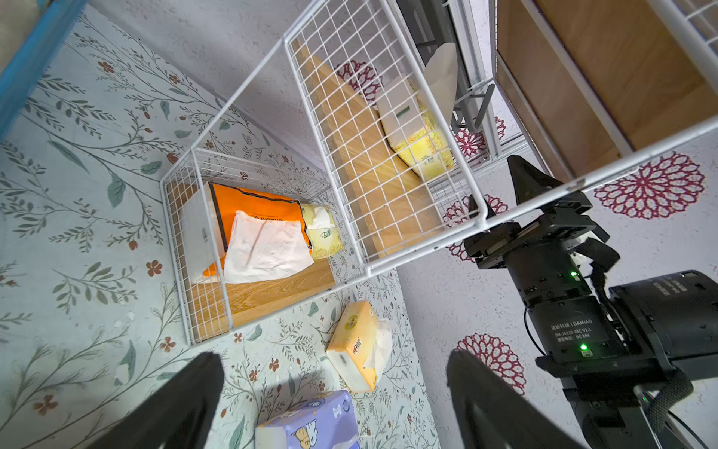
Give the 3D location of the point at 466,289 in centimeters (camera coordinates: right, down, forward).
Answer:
(38.7, 19.6, 77.8)

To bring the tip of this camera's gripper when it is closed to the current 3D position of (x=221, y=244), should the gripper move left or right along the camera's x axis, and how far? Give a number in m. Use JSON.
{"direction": "left", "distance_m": 0.128}

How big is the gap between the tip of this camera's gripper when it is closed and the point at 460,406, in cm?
4.4

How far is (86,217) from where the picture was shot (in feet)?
0.823

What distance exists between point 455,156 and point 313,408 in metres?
0.328

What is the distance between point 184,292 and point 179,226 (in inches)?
2.91

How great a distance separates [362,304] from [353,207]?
1.249ft

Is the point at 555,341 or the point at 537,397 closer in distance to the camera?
the point at 555,341

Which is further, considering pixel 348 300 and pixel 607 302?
pixel 348 300

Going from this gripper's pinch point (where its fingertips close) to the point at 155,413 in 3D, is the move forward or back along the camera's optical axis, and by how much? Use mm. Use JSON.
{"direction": "back", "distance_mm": 31}

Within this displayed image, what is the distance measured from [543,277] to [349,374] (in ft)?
1.090

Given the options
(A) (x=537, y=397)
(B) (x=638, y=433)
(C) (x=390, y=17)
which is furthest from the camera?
(A) (x=537, y=397)

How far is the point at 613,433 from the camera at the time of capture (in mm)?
209

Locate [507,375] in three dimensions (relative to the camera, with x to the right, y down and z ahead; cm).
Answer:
(44.6, 38.4, 67.2)

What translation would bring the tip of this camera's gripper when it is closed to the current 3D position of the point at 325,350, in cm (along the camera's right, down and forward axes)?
(-2.9, 16.2, 35.1)

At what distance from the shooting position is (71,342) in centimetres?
21.1

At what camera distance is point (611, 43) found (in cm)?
15.1

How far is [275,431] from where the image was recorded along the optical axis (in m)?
0.279

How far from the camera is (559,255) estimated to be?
0.252 meters

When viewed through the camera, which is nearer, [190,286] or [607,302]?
[607,302]

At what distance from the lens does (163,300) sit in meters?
0.277

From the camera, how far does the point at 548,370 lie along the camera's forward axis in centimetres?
24.5

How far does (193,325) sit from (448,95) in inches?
15.36

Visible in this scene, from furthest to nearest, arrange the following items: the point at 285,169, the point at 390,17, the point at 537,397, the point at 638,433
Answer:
1. the point at 537,397
2. the point at 285,169
3. the point at 638,433
4. the point at 390,17

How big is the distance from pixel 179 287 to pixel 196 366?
10.06 inches

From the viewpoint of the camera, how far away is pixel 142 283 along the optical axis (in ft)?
0.877

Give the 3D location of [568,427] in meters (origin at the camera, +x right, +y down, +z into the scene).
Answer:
(0.534, 0.449, 0.588)
